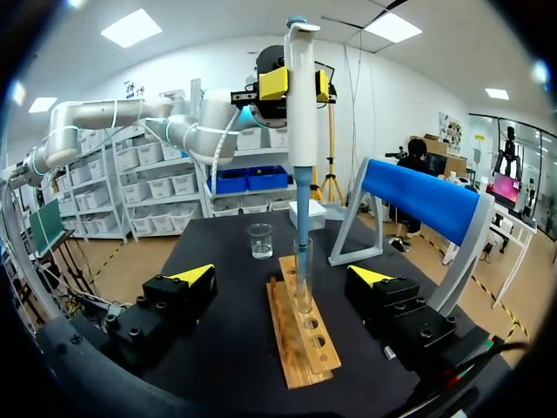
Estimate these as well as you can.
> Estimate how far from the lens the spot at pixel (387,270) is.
~394 millimetres
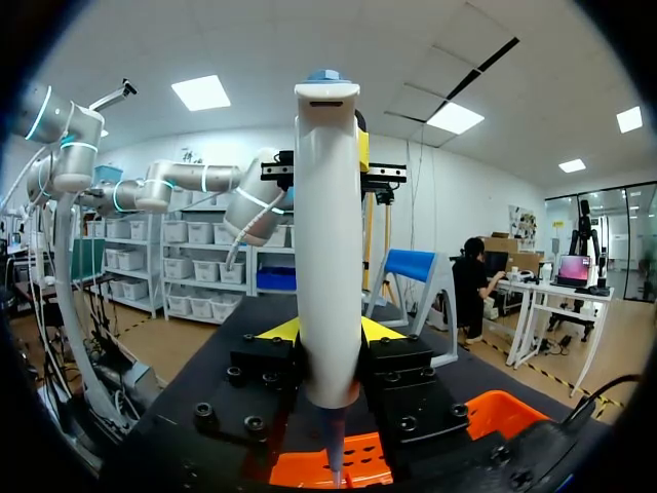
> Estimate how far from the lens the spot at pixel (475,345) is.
~1725 millimetres
